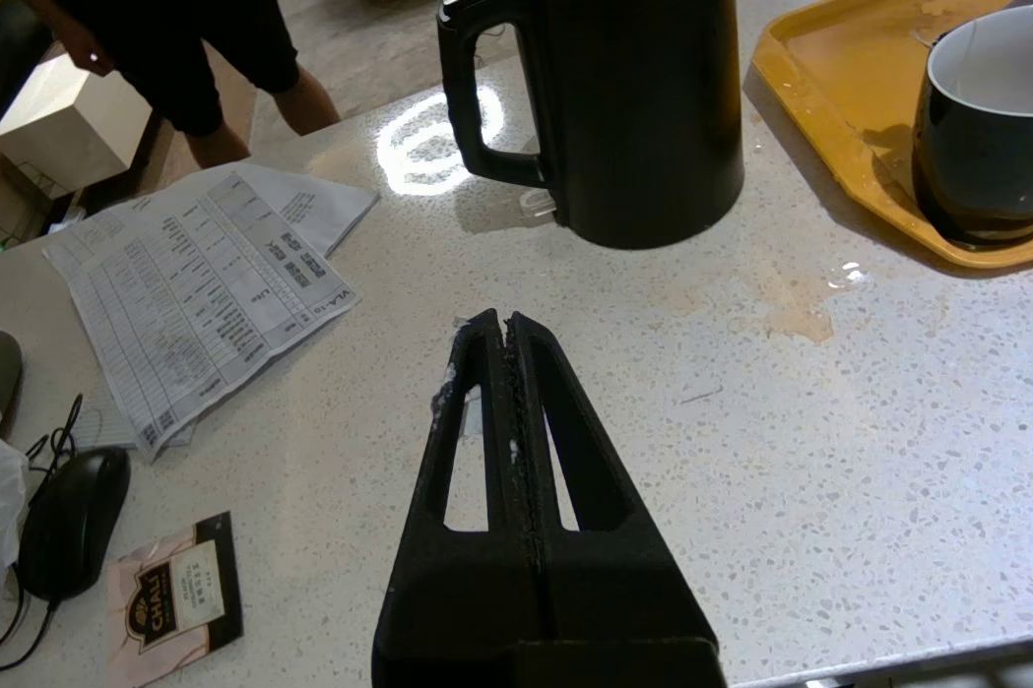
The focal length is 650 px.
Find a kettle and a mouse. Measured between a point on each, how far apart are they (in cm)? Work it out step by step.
Kettle: at (628, 60), depth ≈ 35.9 cm
Mouse: at (77, 503), depth ≈ 46.1 cm
Difference across the image ≈ 45.6 cm
Depth difference = 46.1 - 35.9 = 10.2 cm
Straight-line distance = sqrt(difference across the image^2 + depth difference^2) = sqrt(45.6^2 + 10.2^2) = 46.7 cm
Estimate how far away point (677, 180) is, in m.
0.41
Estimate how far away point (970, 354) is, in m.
0.34
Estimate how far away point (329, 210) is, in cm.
59.7
